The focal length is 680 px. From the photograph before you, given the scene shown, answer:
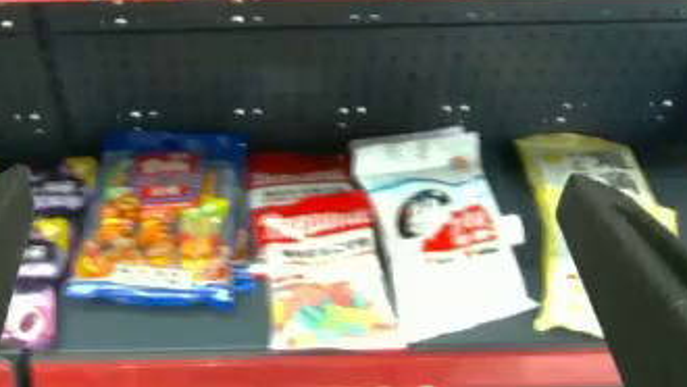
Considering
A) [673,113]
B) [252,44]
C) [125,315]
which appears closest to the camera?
[125,315]

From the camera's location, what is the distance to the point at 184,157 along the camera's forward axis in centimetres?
73.8

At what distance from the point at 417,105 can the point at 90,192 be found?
38.0 centimetres

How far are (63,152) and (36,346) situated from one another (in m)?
0.285

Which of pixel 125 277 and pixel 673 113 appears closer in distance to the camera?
pixel 125 277

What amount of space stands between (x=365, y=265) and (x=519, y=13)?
1.011 feet

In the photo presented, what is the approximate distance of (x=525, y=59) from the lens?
78.2 cm

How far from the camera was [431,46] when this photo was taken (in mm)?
753

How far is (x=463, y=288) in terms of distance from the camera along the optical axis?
0.669 m

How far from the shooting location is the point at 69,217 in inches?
27.13

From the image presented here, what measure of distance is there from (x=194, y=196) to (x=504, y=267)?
12.55 inches

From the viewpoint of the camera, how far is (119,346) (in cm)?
59.8

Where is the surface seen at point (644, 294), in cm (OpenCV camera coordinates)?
(4.4, 1.5, 10.7)

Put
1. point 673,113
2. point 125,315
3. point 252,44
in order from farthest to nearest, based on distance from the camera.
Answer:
point 673,113 → point 252,44 → point 125,315

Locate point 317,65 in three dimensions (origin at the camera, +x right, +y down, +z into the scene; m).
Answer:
(-0.031, -0.137, 0.748)

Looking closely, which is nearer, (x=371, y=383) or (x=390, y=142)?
(x=371, y=383)

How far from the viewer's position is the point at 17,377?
1.910ft

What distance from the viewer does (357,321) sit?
0.640 metres

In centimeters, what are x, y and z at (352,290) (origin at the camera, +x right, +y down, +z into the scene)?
(0.7, 9.3, 65.3)

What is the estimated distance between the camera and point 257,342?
619 mm

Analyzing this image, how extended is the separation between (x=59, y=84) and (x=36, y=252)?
19.7 cm

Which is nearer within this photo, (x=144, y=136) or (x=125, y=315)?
(x=125, y=315)

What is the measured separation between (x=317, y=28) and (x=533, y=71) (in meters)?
0.251
